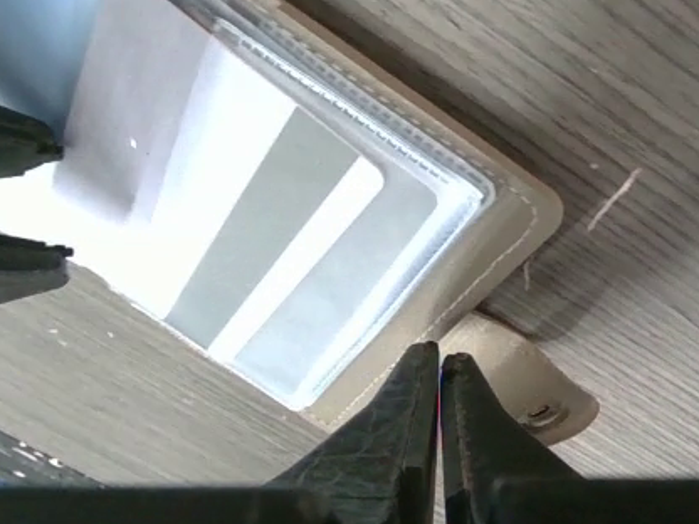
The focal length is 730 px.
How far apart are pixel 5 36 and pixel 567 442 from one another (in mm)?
151

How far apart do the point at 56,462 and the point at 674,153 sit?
29.2cm

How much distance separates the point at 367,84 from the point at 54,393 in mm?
196

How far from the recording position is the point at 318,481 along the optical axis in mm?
80

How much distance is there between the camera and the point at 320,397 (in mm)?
189

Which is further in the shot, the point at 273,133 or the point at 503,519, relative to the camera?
the point at 273,133

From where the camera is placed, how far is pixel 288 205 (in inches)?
5.85

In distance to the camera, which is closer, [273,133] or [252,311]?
[273,133]

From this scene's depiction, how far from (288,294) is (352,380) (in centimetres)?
3.0

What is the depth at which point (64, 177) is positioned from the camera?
0.533 feet

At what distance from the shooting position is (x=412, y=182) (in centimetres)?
13.4

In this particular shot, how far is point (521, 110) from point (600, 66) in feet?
0.051

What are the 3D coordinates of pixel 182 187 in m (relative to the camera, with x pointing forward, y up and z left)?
(0.154, 0.015, 0.033)

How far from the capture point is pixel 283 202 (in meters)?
0.148

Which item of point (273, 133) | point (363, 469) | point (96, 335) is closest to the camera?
point (363, 469)

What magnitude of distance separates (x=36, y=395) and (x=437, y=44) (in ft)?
0.727

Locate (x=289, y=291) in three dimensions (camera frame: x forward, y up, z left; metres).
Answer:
(0.165, -0.007, 0.013)

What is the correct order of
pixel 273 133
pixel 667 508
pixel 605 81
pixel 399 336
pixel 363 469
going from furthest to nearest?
pixel 399 336 → pixel 273 133 → pixel 605 81 → pixel 363 469 → pixel 667 508

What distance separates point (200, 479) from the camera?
0.922 feet

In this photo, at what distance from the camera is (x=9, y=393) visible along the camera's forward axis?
11.23 inches

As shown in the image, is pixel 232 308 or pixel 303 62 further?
pixel 232 308

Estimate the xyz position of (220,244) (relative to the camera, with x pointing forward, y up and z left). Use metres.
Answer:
(0.163, 0.004, 0.027)

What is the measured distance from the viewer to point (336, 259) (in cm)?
15.3
